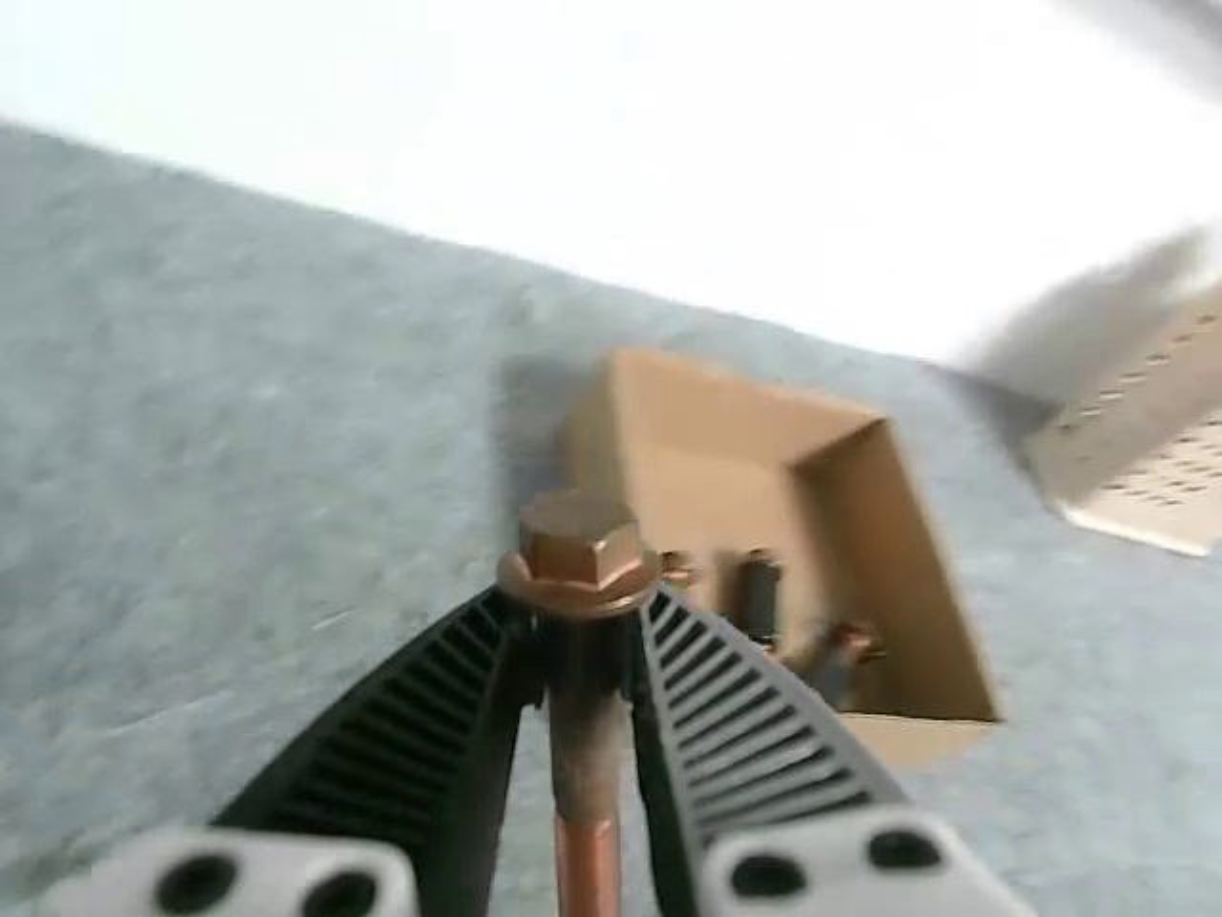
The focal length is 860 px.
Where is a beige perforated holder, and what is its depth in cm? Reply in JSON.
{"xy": [1127, 459], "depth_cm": 49.1}
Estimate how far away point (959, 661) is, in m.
0.345
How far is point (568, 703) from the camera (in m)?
0.123
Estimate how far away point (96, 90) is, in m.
0.358
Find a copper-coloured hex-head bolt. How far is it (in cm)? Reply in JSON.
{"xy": [583, 564], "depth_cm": 11.3}
